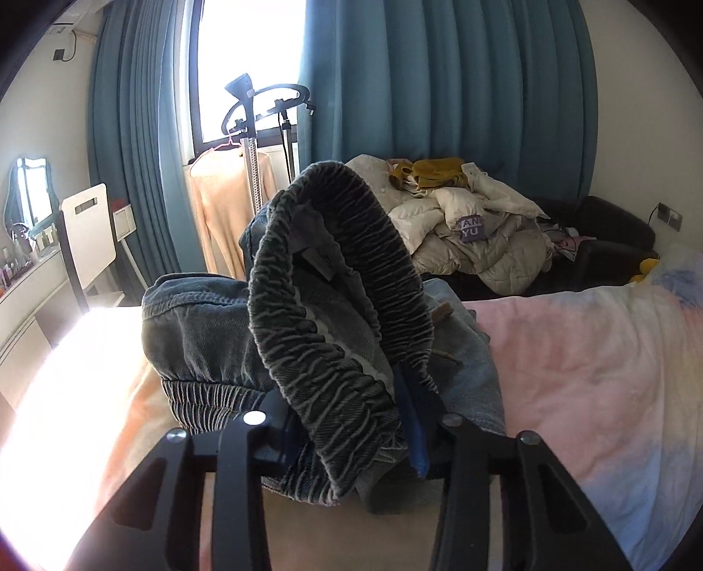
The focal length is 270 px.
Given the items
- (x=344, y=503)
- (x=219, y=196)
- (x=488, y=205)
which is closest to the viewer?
(x=344, y=503)

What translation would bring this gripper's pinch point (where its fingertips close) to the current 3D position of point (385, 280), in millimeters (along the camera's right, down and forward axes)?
(18, -44, 5)

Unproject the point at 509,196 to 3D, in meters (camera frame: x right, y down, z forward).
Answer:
(0.543, -0.352, 0.758)

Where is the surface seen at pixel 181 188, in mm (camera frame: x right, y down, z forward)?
(-857, -564, 1085)

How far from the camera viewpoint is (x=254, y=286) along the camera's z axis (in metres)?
0.087

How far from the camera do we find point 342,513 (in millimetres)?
163

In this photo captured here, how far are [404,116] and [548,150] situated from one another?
84.7cm

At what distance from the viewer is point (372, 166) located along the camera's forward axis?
0.996 meters

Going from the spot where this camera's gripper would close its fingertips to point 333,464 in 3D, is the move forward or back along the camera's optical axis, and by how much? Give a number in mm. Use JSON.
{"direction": "back", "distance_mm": 49}

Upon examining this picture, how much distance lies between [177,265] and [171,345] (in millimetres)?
1410

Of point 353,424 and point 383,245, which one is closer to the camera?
point 353,424

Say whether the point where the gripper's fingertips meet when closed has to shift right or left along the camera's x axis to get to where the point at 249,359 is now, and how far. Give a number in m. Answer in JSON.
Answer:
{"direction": "left", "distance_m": 0.055}

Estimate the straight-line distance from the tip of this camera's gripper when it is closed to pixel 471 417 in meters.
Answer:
0.113

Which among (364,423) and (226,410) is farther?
(226,410)

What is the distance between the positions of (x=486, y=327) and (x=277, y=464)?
313mm

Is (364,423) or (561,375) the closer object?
(364,423)

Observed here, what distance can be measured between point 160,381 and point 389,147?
3.941ft

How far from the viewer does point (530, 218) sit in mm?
771

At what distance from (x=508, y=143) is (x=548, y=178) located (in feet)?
1.247

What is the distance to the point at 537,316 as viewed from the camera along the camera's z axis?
325mm

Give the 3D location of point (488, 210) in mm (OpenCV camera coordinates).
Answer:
(463, -300, 789)

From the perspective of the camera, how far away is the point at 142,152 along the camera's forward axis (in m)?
0.915

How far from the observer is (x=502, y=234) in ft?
2.503

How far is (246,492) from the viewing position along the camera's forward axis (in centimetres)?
4.7

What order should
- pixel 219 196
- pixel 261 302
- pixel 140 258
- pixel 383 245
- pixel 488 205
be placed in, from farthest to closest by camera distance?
pixel 140 258 → pixel 219 196 → pixel 488 205 → pixel 383 245 → pixel 261 302

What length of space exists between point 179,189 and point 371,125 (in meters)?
0.979

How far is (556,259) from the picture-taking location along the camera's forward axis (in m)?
0.862
